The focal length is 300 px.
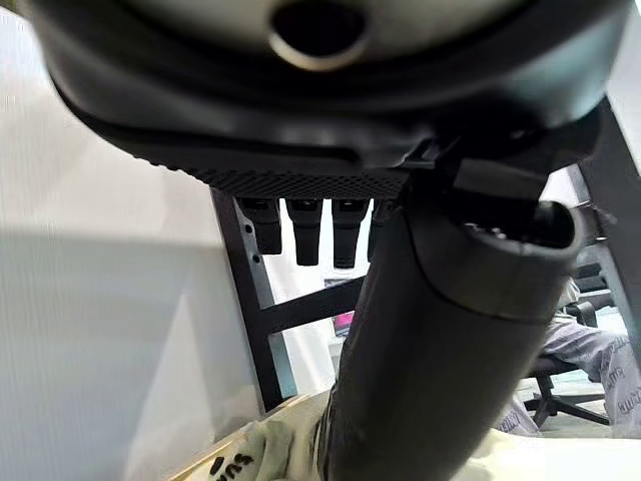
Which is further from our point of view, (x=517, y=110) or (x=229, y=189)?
(x=229, y=189)

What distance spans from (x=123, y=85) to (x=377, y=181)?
0.171ft

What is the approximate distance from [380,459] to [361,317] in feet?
0.118

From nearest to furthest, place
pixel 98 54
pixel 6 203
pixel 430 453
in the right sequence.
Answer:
pixel 98 54
pixel 430 453
pixel 6 203

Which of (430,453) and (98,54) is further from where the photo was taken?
(430,453)

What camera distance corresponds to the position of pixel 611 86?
145 millimetres

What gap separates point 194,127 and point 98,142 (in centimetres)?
20.3

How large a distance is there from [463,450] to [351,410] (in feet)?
0.083

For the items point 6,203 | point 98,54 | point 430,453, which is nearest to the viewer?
point 98,54

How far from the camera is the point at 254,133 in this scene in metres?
0.053

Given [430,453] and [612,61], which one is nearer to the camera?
[612,61]

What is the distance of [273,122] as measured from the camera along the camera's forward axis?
51 mm

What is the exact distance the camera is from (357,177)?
0.237 feet

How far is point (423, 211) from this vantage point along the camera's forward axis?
5.3 cm

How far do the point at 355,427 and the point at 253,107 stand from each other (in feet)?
0.236

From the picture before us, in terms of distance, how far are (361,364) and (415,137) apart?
0.047 m

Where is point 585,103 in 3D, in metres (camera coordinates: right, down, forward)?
(0.040, -0.024, 0.049)

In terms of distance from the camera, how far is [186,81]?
0.045 metres

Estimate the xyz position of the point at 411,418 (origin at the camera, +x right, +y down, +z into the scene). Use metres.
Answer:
(0.016, 0.034, 0.063)

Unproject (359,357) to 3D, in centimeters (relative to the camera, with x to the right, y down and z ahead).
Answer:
(0.5, 2.3, 6.8)

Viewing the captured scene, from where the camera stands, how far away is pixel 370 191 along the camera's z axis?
81 millimetres

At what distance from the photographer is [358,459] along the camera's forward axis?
0.077 metres

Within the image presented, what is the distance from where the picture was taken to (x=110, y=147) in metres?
0.207
